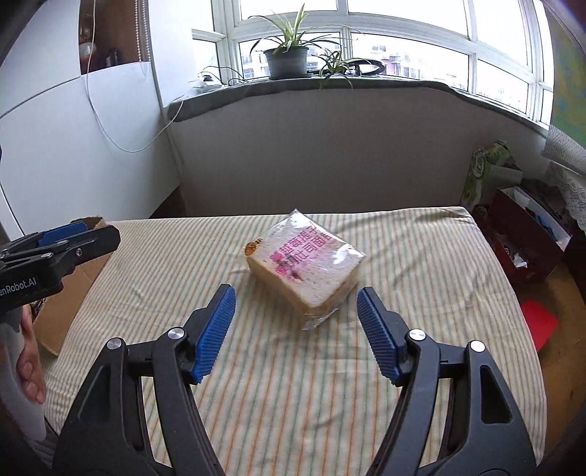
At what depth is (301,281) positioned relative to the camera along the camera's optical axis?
20.4 centimetres

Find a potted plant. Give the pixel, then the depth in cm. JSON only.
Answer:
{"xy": [287, 55], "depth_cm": 54.0}

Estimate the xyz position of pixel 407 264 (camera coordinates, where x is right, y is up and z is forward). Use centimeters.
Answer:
(13.3, -3.9, 24.1)

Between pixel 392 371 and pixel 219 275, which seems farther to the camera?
pixel 219 275

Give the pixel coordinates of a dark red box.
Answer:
(524, 234)

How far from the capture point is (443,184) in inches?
26.31

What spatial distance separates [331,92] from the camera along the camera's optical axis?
0.542 metres

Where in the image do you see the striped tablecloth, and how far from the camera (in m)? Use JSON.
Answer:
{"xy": [329, 385], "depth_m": 0.153}

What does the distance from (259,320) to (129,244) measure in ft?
0.958

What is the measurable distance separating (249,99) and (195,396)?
2.284 ft

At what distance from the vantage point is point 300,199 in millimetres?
778

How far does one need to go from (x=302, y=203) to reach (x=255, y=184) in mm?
175

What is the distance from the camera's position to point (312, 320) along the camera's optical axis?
0.634 ft

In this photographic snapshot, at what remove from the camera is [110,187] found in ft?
1.521

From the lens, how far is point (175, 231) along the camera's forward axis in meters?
0.336

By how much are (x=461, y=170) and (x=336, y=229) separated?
2.166 feet

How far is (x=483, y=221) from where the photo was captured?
54.4 cm

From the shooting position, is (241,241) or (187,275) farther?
(241,241)

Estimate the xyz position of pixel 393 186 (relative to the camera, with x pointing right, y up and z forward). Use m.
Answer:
(0.333, 0.153, 0.701)

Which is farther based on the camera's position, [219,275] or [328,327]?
[219,275]
